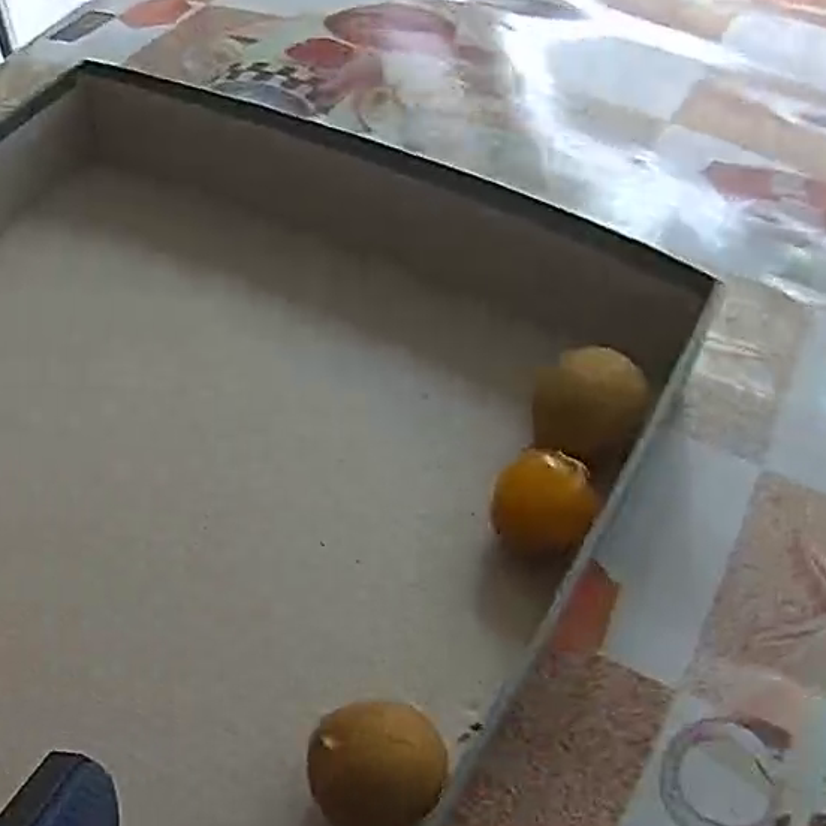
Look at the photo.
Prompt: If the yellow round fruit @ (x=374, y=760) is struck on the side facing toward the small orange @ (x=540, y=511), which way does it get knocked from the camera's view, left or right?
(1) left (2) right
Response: (1) left

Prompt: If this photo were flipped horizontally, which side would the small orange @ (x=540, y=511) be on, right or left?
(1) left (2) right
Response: (1) left

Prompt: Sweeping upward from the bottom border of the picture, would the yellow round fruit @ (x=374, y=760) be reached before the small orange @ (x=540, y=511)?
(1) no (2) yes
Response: (2) yes

